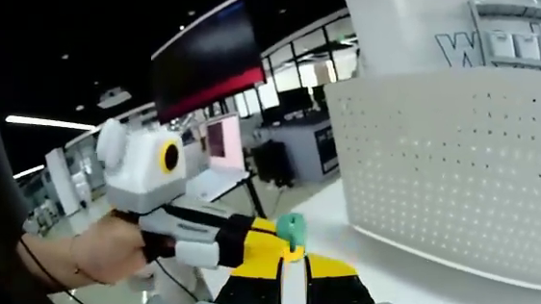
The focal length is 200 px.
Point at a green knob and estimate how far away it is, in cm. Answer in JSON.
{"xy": [290, 229], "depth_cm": 15.3}
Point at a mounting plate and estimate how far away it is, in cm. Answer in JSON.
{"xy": [462, 172], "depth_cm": 23.7}
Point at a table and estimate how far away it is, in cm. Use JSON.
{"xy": [406, 277], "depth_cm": 31.5}
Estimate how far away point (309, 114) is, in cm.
313.5
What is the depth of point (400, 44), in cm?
200.4
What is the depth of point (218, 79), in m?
0.641
